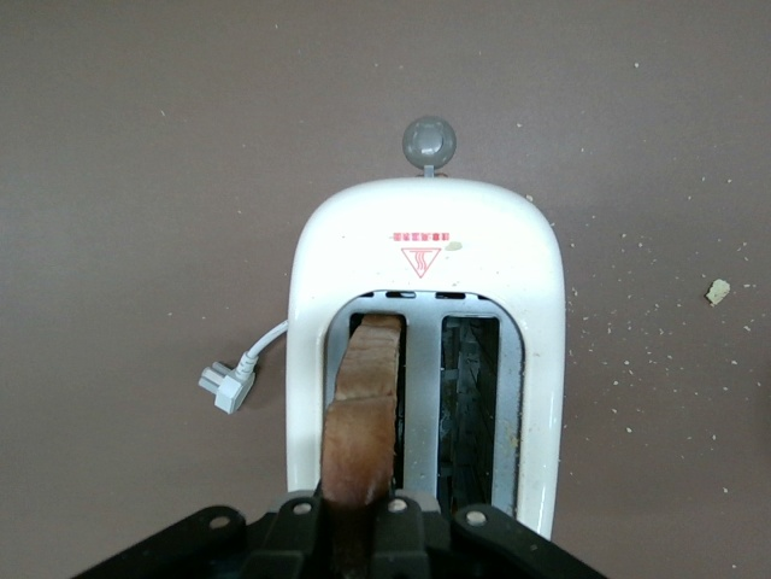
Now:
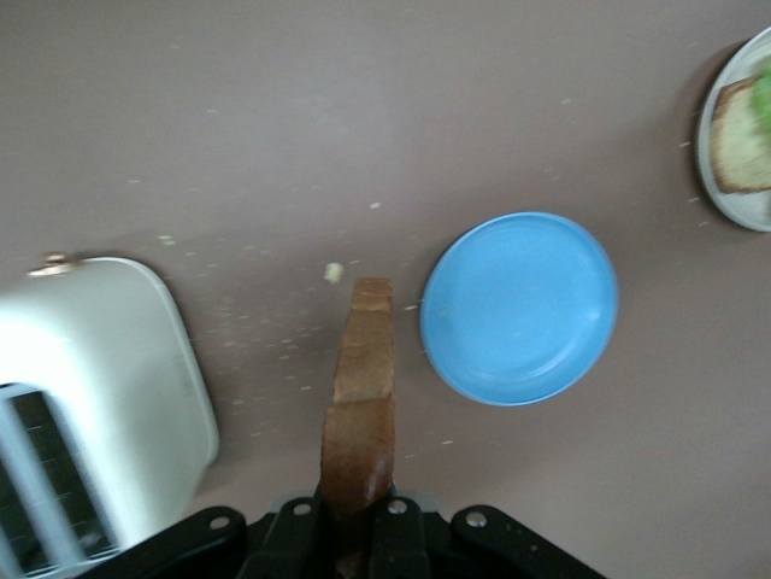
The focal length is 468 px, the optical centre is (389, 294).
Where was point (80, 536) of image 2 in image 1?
hidden
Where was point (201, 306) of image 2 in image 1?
hidden
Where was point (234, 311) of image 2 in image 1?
[577, 308]
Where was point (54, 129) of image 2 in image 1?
[455, 50]
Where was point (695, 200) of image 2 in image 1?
out of view
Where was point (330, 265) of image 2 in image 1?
[717, 282]
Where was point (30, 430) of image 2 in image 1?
[443, 369]
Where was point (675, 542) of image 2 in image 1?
out of view
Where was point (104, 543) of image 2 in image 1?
hidden
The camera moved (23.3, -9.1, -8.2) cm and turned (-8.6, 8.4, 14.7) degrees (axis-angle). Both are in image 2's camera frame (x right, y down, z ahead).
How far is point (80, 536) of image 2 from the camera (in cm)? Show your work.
Same point in image 1: hidden, so can't triangulate
Estimated depth ≈ 32.7 cm
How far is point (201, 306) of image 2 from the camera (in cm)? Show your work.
Same point in image 1: hidden, so can't triangulate
Estimated depth ≈ 44.7 cm
